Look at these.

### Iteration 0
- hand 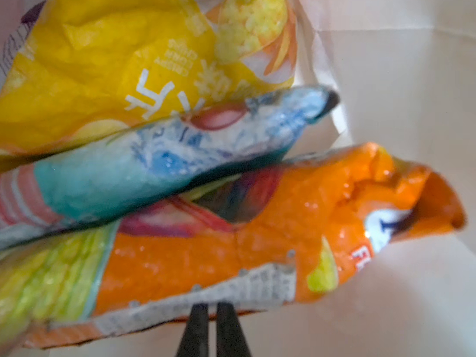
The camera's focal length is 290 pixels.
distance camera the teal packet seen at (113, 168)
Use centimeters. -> 7.6 cm, roughly.
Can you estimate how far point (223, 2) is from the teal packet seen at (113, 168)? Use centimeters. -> Around 5.5 cm, point to point.

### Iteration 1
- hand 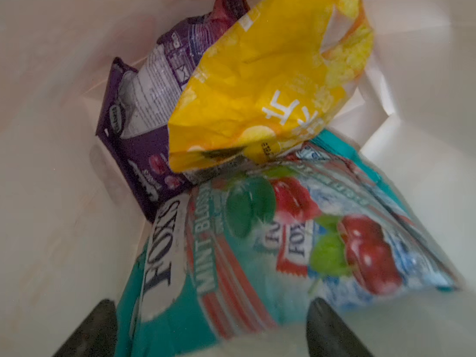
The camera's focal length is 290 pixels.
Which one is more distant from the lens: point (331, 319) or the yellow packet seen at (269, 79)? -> the yellow packet seen at (269, 79)
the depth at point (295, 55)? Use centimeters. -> That's 14.0 cm.
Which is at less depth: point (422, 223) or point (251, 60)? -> Closer: point (251, 60)
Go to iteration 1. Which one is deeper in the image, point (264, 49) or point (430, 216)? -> It's point (430, 216).
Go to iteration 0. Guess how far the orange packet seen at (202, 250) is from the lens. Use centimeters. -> Around 7.7 cm.

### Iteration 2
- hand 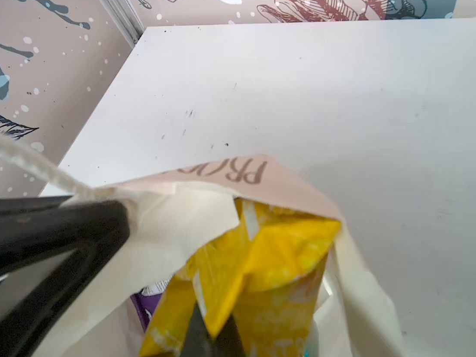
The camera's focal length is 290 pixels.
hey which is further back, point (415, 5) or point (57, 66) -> point (57, 66)

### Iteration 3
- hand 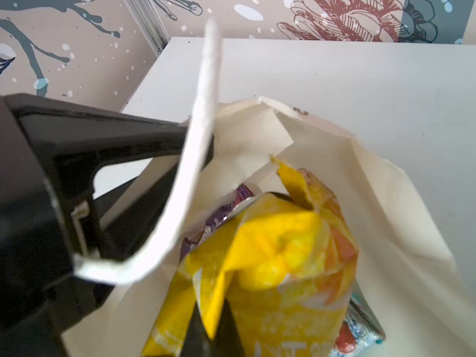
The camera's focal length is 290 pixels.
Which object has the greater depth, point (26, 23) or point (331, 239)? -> point (26, 23)
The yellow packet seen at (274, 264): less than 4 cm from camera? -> No
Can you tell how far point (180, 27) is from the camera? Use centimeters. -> The depth is 69.0 cm.
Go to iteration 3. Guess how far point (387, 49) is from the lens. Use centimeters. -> Close to 50.3 cm.
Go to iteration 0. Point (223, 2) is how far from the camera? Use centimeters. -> About 8.1 cm from the camera.
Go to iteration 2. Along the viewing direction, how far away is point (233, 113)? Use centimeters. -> Its depth is about 46.9 cm.
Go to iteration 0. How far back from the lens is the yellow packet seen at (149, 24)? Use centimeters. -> Close to 7.6 cm.
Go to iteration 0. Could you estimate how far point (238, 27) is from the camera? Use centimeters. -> Roughly 8.4 cm.
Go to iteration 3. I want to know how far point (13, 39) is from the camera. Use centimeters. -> It's roughly 46.5 cm from the lens.
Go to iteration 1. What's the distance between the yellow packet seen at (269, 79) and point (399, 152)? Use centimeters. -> roughly 12.5 cm
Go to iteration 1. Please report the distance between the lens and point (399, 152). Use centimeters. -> Close to 21.7 cm.
